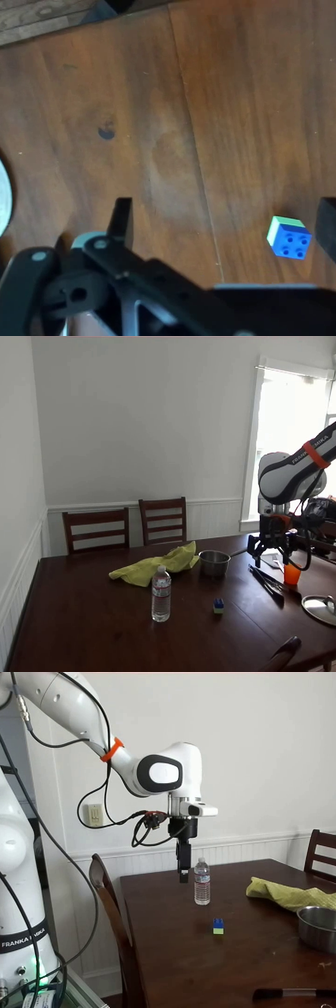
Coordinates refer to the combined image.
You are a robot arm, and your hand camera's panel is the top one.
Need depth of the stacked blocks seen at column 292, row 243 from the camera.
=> Approximately 0.379m.
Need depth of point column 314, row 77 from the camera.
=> Approximately 0.370m.
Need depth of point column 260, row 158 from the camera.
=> Approximately 0.396m.
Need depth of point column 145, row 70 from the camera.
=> Approximately 0.375m.
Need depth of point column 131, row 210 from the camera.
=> Approximately 0.146m.
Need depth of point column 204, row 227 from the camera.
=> Approximately 0.424m.
